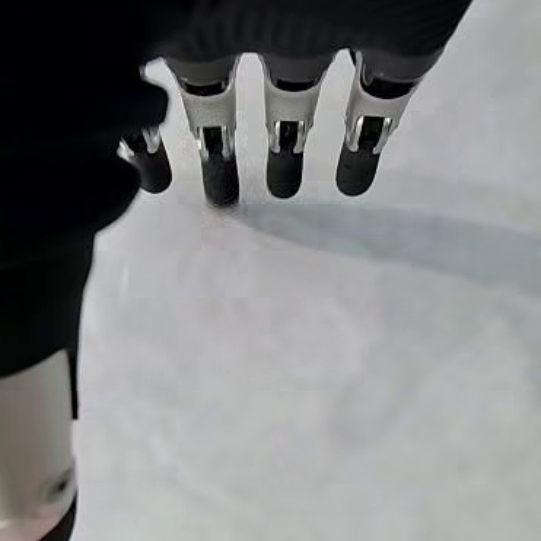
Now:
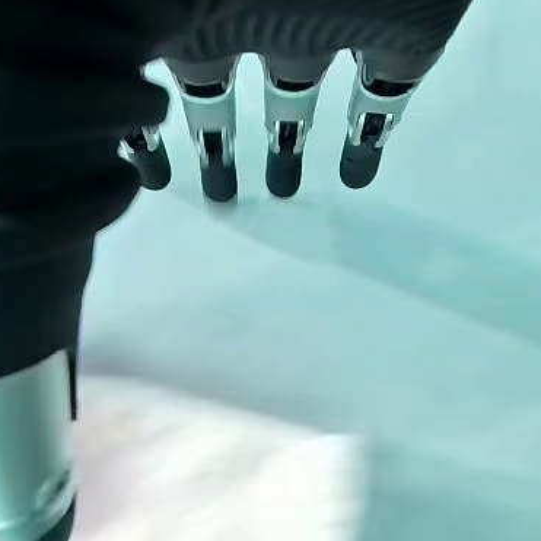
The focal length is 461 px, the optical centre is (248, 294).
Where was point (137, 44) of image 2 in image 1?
on the gripper
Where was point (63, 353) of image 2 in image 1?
on the gripper
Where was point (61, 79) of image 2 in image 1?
on the gripper
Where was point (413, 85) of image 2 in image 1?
on the gripper
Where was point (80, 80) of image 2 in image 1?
on the gripper
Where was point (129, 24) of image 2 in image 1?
on the gripper
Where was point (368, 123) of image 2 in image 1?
on the gripper
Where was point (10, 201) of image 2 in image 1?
on the gripper
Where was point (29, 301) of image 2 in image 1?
on the gripper
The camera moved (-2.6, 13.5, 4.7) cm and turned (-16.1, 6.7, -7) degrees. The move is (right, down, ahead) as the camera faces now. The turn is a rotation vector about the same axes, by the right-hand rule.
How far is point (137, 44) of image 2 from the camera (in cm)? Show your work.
Same point in image 1: it moves with the camera, so can't triangulate
Depth by eye ≈ 6.2 cm
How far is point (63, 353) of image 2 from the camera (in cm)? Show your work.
Same point in image 1: it moves with the camera, so can't triangulate
Depth by eye ≈ 8.1 cm
